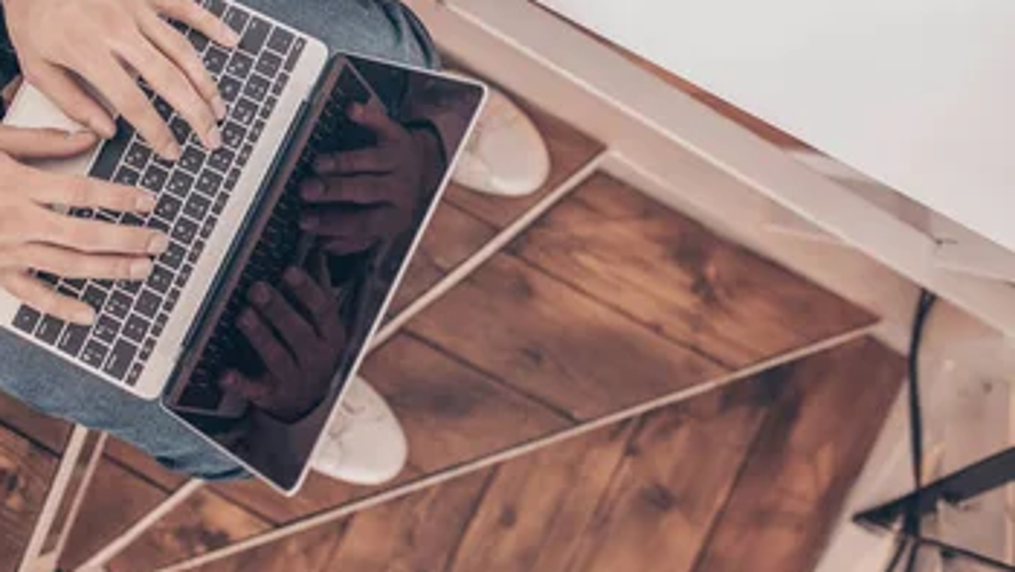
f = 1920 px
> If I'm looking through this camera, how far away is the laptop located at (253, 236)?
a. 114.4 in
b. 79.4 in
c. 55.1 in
c. 55.1 in
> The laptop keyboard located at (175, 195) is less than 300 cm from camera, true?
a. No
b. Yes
b. Yes
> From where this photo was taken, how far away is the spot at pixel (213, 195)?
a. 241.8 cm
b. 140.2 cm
b. 140.2 cm
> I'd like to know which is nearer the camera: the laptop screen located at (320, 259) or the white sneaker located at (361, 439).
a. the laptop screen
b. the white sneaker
a. the laptop screen
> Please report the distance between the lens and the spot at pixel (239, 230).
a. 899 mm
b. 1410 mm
b. 1410 mm
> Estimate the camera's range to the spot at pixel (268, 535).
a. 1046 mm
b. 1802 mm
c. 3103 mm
b. 1802 mm
